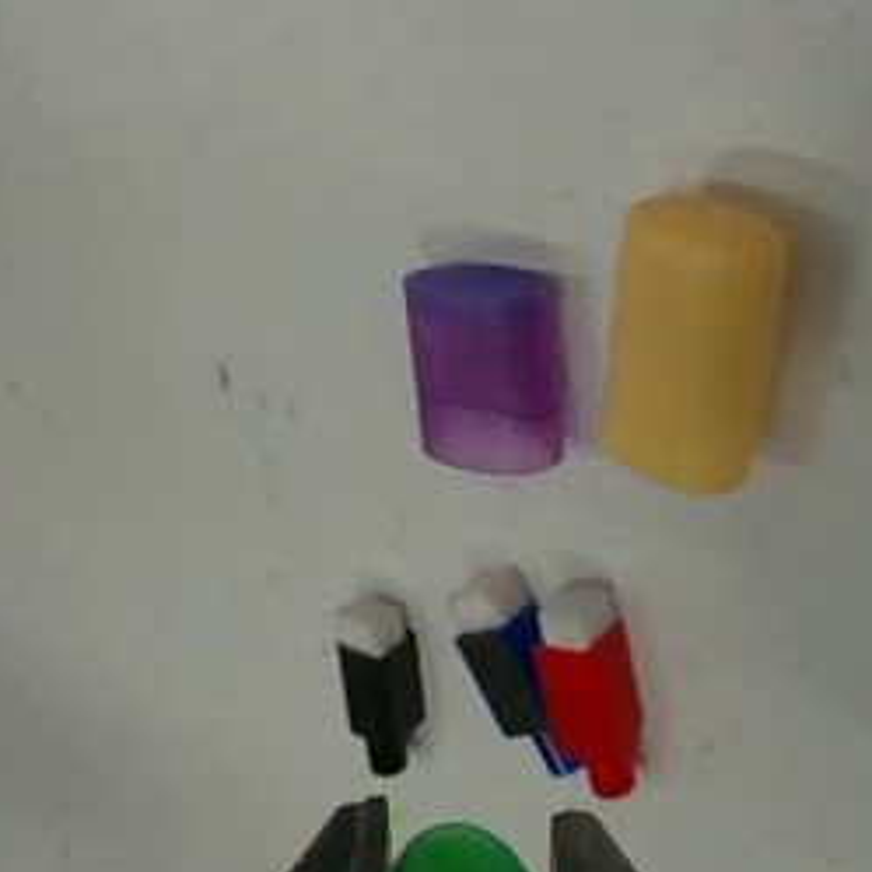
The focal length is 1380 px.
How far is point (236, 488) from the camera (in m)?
0.296
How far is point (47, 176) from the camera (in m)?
0.285
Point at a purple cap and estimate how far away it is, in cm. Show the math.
Pixel: (481, 320)
Endpoints: (479, 265), (495, 475)
Size in pixels = sqrt((495 - 479)^2 + (475 - 265)^2) = 211 px
True size ≈ 3.4 cm
Depth = focal length * true size / size in pixels = 1380 * 3.4 / 211 = 22.2 cm
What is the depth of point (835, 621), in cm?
21.8
